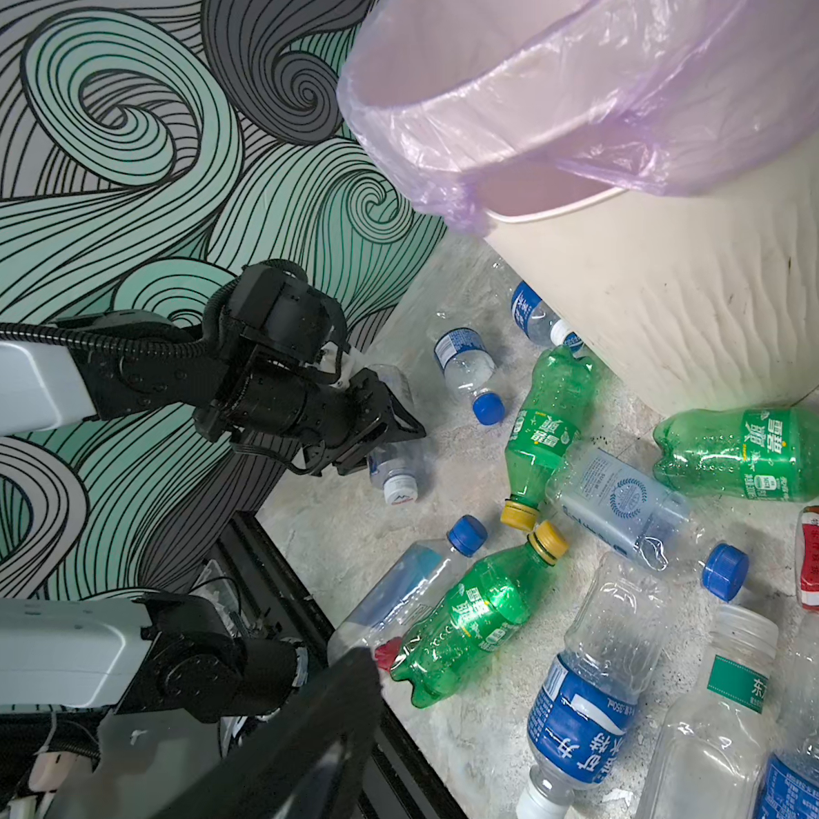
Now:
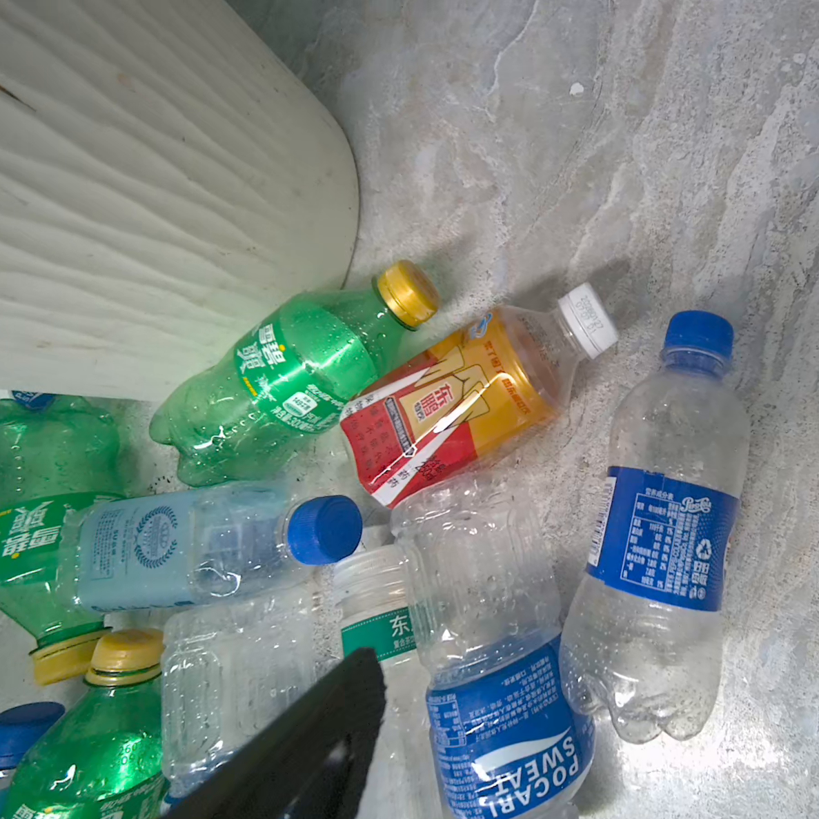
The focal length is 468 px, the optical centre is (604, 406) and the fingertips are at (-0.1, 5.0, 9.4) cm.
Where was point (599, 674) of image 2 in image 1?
out of view
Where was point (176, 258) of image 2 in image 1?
[760, 357]
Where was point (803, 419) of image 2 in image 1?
out of view
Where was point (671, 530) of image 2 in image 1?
out of view
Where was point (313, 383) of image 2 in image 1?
[786, 477]
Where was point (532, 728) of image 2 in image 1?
out of view
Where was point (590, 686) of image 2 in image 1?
out of view
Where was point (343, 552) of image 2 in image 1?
[728, 596]
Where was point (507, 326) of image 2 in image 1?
out of view
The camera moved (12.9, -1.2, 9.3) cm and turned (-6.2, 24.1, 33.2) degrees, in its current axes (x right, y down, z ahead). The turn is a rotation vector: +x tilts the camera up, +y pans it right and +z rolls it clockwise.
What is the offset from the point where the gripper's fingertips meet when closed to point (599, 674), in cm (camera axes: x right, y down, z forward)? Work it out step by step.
In image 1: out of view, so can't triangulate
Depth ≈ 16.7 cm
Right of the camera ≈ -0.2 cm
Down from the camera ≈ 9.0 cm
From the fingertips = (right, down, depth) − fingertips = (-0.2, 9.0, 16.7) − (-0.1, 5.0, 9.4) = (-0.1, 4.0, 7.3) cm
Between the fingers? no
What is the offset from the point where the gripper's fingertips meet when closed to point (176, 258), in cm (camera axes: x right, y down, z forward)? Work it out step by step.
In image 1: (760, 357)
Lens distortion: small
Without the rotation = (760, 357) rotated by (6.2, -24.1, -33.2) degrees = (503, 288)
Disparity in x = 503 − 176 = 327 px
Pixels from centre = 503 − 604 = -101 px
Depth = (focal length × move right − pixels from centre × move ahead) / disparity = (468 × 12.9 − (-101) × 9.3) / 327 = (6037.2 − (-939.3)) / 327 = 6976.5 / 327 = 21.3 cm
Right of the camera ≈ -19.6 cm
Down from the camera ≈ -6.4 cm
From the fingertips = (right, down, depth) − fingertips = (-19.6, -6.4, 21.3) − (-0.1, 5.0, 9.4) = (-19.5, -11.4, 11.9) cm
Between the fingers? no
